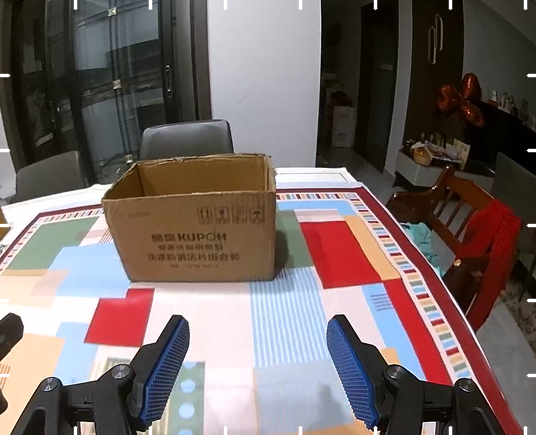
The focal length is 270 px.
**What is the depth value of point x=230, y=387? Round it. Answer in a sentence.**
The camera is 10 inches from point x=230, y=387.

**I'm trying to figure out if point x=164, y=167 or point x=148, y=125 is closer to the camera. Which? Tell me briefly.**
Point x=164, y=167, it seems.

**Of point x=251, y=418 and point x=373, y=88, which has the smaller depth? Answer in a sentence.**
It looks like point x=251, y=418 is nearer.

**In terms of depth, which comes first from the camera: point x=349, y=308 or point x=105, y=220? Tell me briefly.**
Point x=349, y=308.

